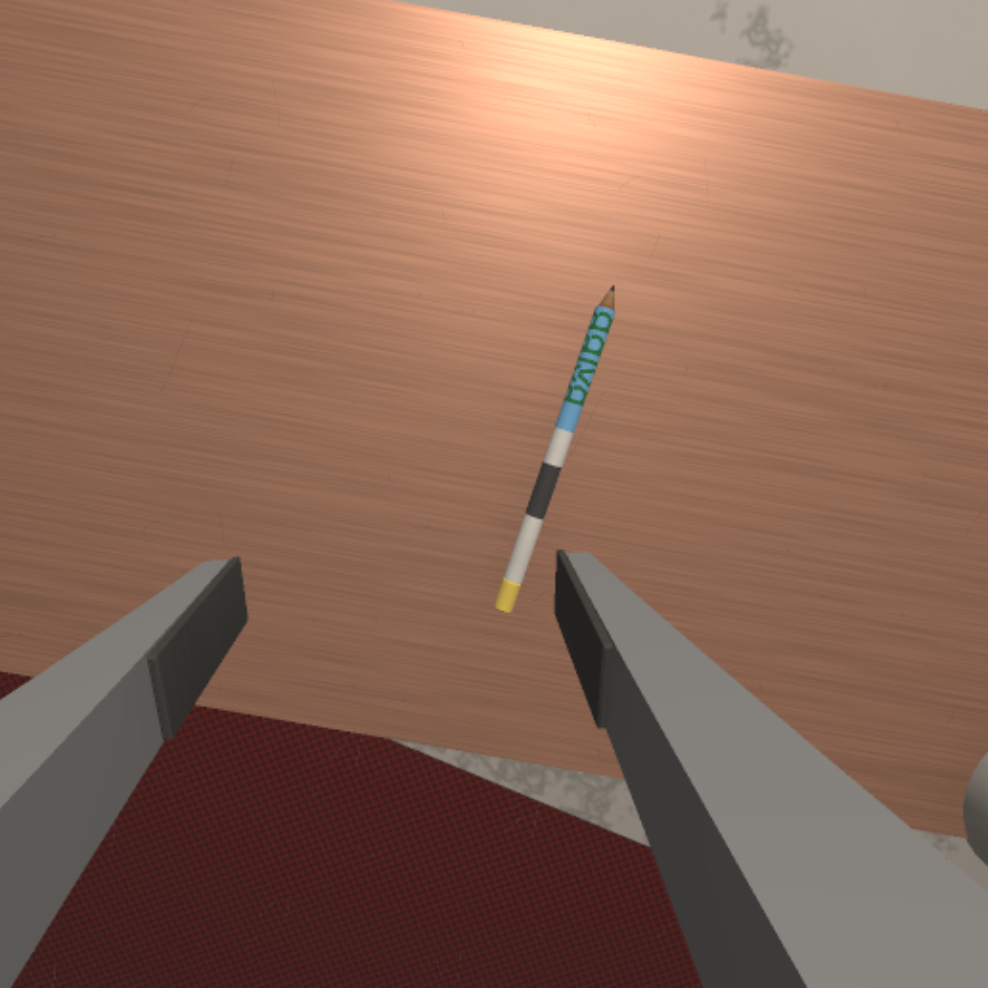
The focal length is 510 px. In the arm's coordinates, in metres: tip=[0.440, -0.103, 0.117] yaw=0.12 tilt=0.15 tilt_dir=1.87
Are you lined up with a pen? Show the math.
Pen: pixel (556, 452)
Where the gripper would land: (430, 484)
Error right in the image ~ 0.055 m
Error up in the image ~ 0.015 m
Image right, in the arm's axes = (cos(yaw), sin(yaw)) = (cos(0.12), sin(0.12)) = (0.993, 0.120)
Image up, in the arm's axes = (-sin(yaw), cos(yaw)) = (-0.120, 0.993)
Move = error right * image right + error up * image up = 0.055 * (0.993, 0.120) + 0.015 * (-0.120, 0.993) = (0.053, 0.021) m
Goal = tip + move = (0.440, -0.103) + (0.053, 0.021) = (0.493, -0.082) m
Distance to move = sqrt(0.053**2 + 0.021**2) = 0.057 m
Lined up (within 0.02 m)? 0.057 >= 0.02, so no
